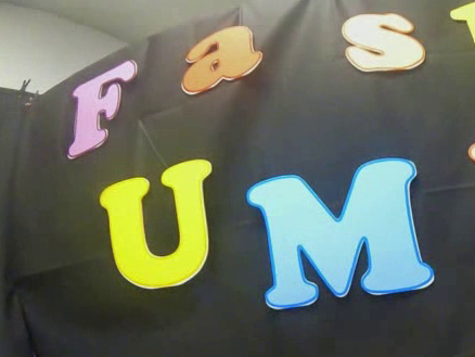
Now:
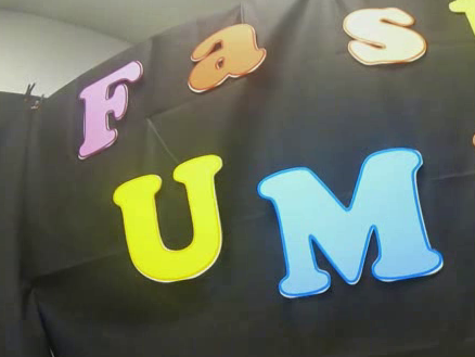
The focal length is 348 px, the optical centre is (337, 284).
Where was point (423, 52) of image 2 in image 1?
[421, 60]
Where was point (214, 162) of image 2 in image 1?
[203, 166]
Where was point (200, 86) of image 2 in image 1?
[193, 88]
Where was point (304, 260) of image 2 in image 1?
[292, 271]
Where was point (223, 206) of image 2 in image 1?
[211, 212]
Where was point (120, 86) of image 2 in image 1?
[114, 85]
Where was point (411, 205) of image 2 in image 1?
[403, 217]
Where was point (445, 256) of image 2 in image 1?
[436, 270]
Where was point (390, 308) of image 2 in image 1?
[379, 322]
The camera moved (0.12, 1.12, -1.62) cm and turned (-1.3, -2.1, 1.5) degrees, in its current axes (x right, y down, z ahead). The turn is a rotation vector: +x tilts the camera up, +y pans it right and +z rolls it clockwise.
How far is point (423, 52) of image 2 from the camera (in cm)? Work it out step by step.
Match in image 1: (421, 60)
Lens distortion: too large to triangulate
Depth ≈ 62.7 cm
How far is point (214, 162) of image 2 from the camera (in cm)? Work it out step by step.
Match in image 1: (203, 166)
Lens distortion: too large to triangulate
Depth ≈ 71.9 cm
